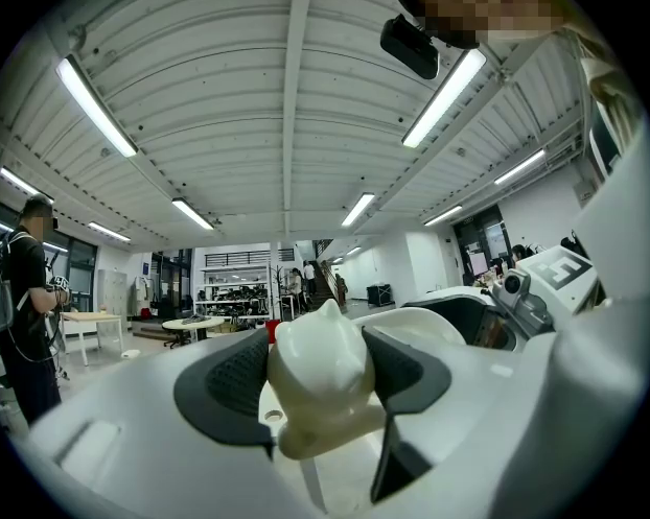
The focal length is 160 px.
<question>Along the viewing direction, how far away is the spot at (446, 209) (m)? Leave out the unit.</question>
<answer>3.542</answer>
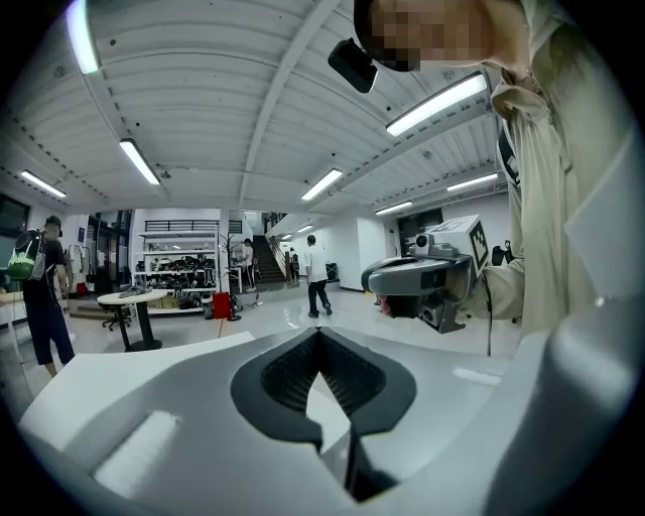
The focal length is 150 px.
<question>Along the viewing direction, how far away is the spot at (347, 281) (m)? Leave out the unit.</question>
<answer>5.134</answer>
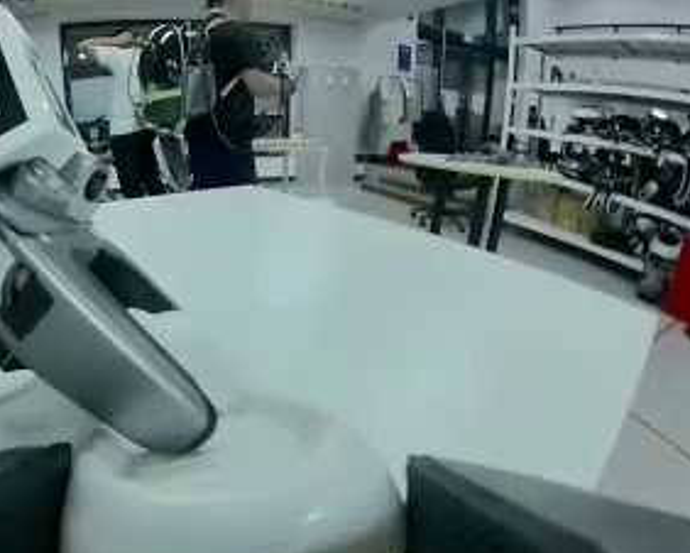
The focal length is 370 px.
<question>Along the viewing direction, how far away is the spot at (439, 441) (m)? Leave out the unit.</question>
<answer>0.191</answer>
